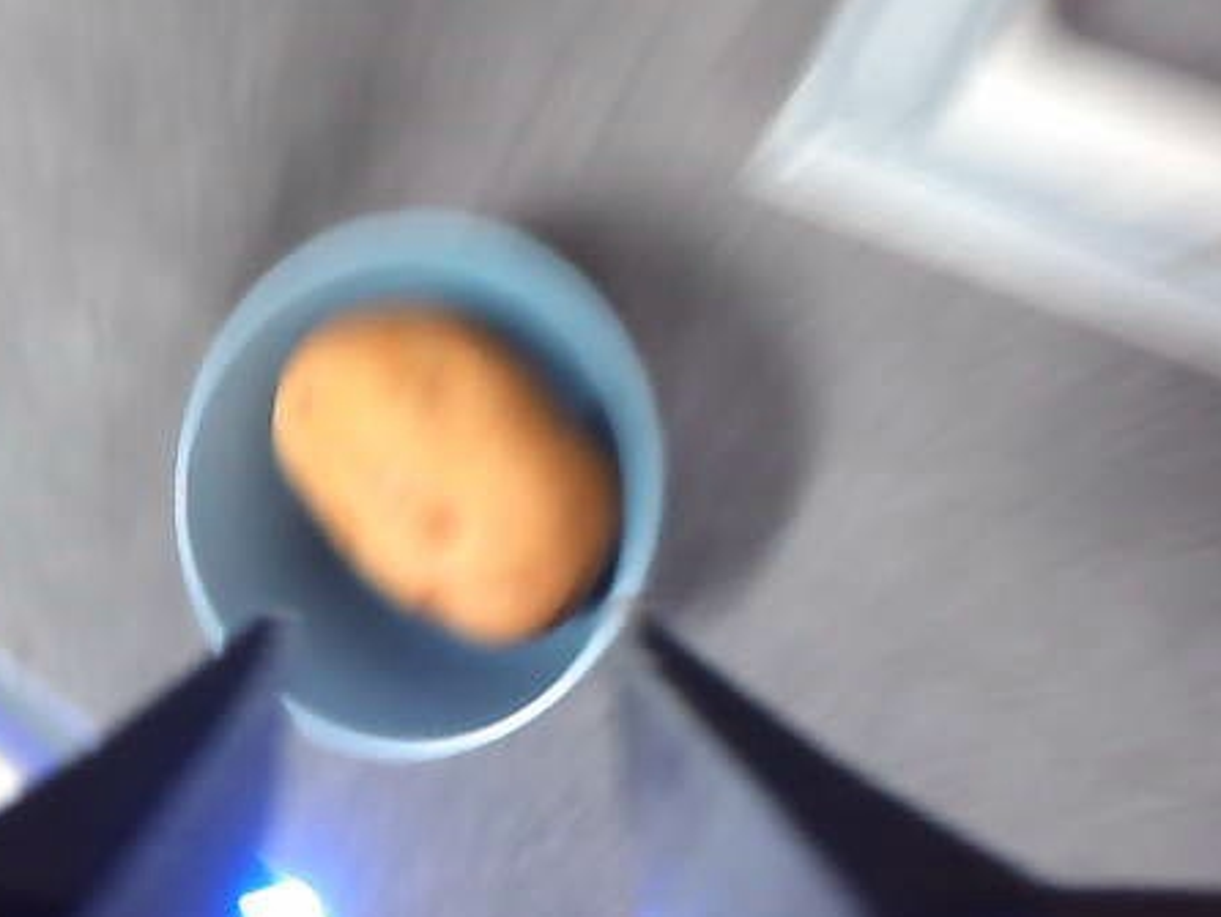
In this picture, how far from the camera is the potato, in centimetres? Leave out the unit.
27.0
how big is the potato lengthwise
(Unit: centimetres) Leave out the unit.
9.1
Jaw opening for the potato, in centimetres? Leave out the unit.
6.1
